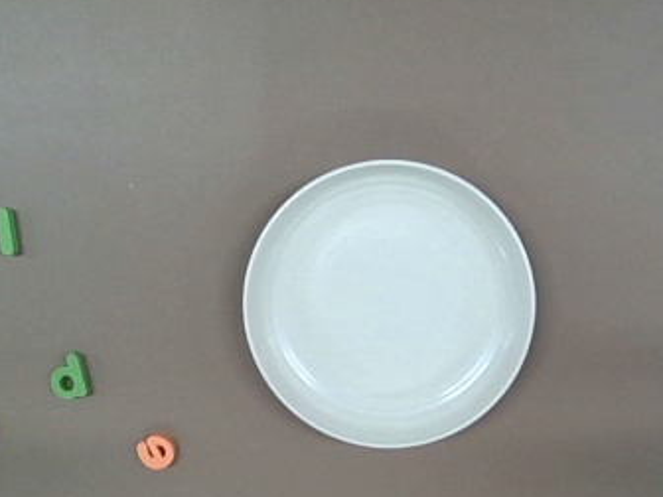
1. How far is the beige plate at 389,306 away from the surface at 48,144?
Around 258 mm.
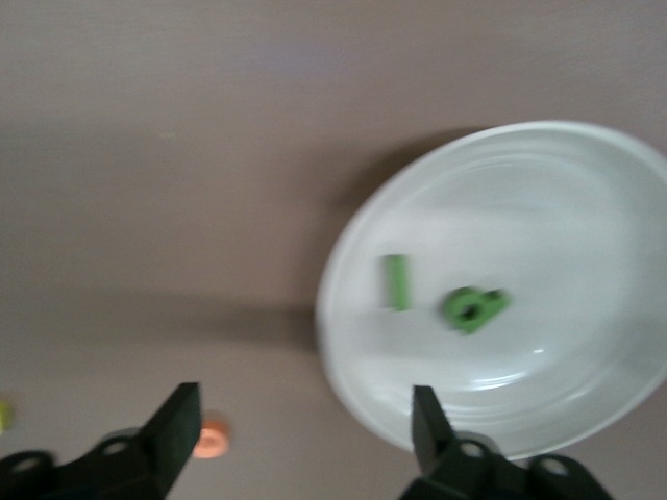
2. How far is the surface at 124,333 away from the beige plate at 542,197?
Around 244 mm.
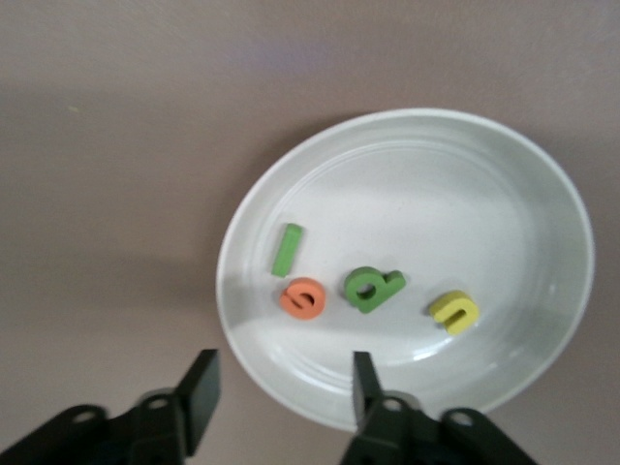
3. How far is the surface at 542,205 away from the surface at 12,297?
Around 313 mm.
